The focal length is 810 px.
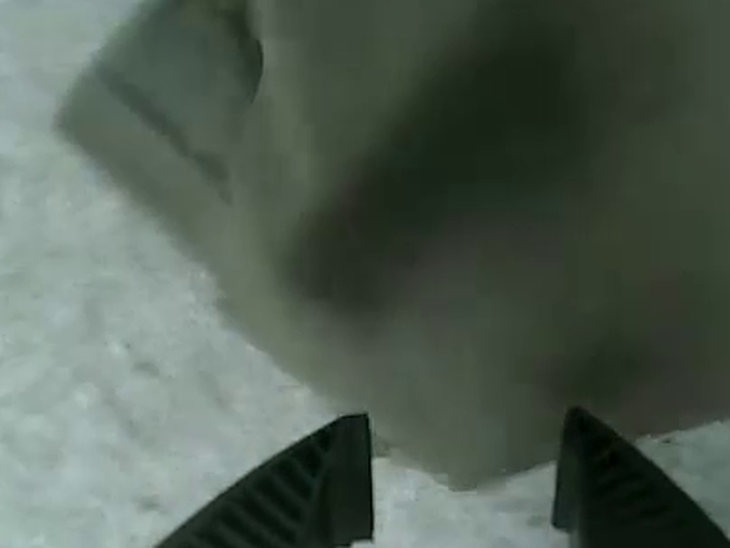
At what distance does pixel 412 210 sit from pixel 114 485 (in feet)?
0.379

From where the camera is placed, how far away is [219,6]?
19.8 centimetres

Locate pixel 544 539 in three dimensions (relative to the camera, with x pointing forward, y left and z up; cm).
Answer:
(21.6, -4.9, -7.2)

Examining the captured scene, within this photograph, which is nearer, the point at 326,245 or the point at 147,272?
the point at 326,245

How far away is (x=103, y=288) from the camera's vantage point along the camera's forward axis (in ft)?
0.711

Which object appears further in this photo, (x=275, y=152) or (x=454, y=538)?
(x=454, y=538)

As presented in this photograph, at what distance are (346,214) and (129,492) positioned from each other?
0.103 m

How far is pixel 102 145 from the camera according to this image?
0.209 meters

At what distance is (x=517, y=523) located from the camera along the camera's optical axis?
0.217m

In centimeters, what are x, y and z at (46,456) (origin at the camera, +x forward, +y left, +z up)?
(22.9, 8.7, -5.0)

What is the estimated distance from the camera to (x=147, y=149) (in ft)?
0.681

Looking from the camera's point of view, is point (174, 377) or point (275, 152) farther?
point (174, 377)

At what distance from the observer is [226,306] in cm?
21.4

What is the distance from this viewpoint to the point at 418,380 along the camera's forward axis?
0.198 meters

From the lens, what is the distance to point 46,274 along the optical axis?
21.8 centimetres

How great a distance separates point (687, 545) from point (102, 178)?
6.53 inches

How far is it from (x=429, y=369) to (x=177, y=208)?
0.075 m

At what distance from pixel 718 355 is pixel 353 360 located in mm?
91

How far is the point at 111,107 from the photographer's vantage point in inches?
8.14

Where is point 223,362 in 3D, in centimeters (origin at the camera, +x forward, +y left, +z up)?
(21.7, 3.7, -2.3)
